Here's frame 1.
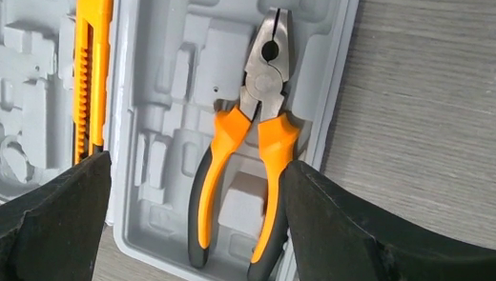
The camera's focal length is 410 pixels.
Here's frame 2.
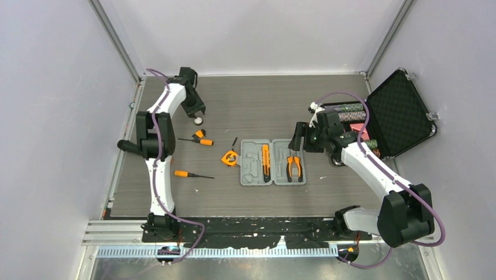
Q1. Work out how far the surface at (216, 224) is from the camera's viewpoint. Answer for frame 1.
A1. I'd estimate 0.259 meters.

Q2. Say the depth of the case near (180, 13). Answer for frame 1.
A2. Somewhere near 0.235 meters.

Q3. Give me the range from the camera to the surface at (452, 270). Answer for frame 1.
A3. Close to 0.054 meters.

